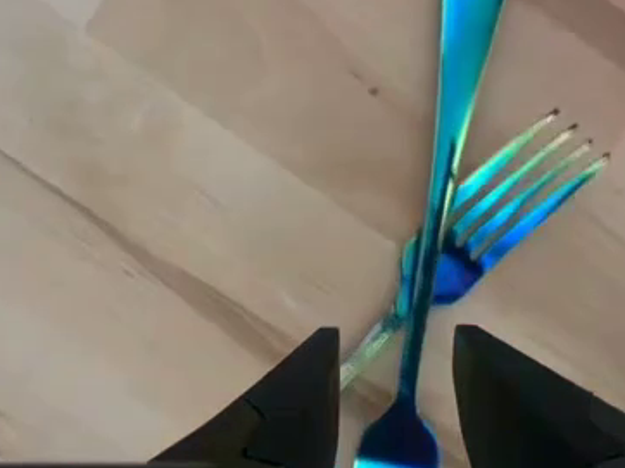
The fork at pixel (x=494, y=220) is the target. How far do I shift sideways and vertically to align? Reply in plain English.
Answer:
I'd say 1.3 inches right and 0.2 inches up.
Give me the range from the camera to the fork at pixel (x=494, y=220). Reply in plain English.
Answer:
Depth: 6.5 inches.
